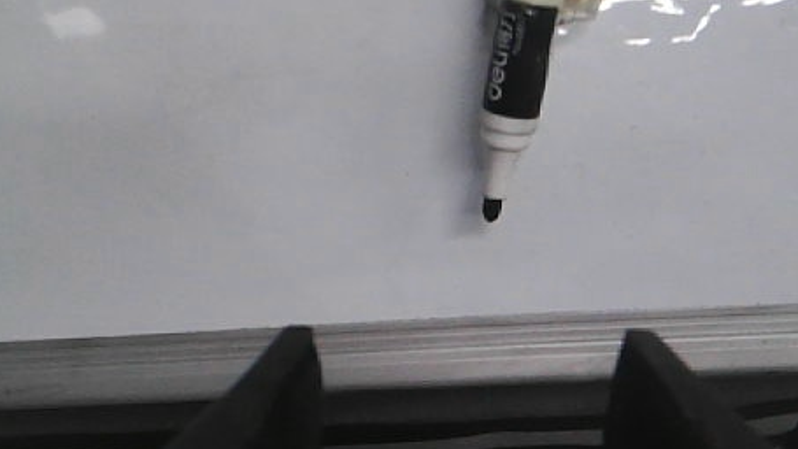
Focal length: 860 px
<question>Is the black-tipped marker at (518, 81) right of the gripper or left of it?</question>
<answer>Right</answer>
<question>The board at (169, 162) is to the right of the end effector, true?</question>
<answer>No</answer>
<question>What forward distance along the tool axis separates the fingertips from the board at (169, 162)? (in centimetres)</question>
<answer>Approximately 12 cm</answer>
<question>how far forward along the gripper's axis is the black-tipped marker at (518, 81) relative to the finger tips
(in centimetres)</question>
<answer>Approximately 10 cm</answer>
